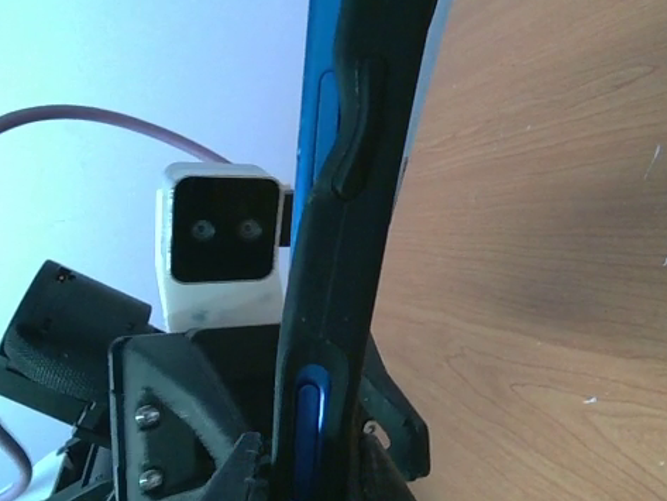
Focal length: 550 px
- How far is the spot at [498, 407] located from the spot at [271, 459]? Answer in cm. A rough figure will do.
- 33 cm
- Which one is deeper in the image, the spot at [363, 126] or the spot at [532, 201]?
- the spot at [532, 201]
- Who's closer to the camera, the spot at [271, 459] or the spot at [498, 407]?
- the spot at [271, 459]
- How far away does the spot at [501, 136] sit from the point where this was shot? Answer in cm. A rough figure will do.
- 46 cm
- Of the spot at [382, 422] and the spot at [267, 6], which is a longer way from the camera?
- the spot at [267, 6]
